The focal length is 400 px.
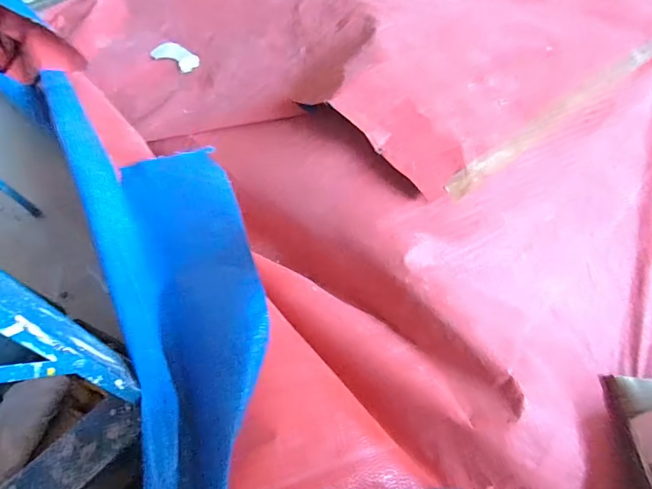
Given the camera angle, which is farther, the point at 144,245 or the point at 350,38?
the point at 350,38

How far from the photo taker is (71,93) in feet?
3.223

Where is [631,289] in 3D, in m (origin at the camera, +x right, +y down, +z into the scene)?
(0.689, 0.103, 0.911)

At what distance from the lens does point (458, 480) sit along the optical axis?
2.108ft

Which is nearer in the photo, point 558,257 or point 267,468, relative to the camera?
point 267,468

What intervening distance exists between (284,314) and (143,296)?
25.9 cm

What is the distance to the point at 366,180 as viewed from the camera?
873mm

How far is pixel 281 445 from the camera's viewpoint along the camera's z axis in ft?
1.771

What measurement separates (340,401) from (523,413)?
1.049ft

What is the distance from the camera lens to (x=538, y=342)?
0.776 meters

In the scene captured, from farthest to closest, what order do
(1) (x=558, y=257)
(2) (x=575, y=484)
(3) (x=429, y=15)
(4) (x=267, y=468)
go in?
1. (3) (x=429, y=15)
2. (1) (x=558, y=257)
3. (2) (x=575, y=484)
4. (4) (x=267, y=468)

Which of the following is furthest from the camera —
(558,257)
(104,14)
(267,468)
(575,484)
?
(104,14)

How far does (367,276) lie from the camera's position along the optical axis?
82.0cm

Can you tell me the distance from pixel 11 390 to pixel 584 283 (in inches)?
45.78

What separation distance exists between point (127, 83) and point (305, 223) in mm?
782

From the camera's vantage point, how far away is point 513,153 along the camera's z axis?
902 millimetres

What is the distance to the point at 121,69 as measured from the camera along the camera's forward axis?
1241 millimetres

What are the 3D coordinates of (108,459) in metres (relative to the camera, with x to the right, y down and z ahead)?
(-0.281, 0.278, 0.493)

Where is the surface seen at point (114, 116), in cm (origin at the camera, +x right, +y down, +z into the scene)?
(-51.4, -31.0, 95.9)

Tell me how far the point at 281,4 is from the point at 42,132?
0.778 m

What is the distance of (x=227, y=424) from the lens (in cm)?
49.9

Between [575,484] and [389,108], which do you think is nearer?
[575,484]

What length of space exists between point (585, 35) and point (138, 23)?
54.08 inches
